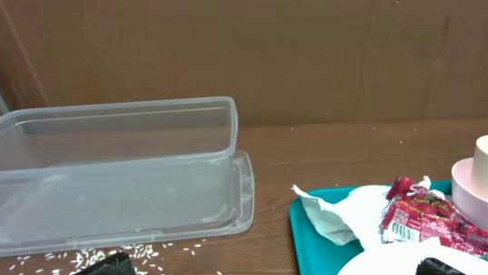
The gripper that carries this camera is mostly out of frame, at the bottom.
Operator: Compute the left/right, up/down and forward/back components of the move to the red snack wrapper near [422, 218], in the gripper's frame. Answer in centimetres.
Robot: 14.6 centimetres right, 10.4 centimetres down, 17.1 centimetres forward.
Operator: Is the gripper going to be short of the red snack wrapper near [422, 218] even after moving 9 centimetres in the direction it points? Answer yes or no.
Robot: Yes.
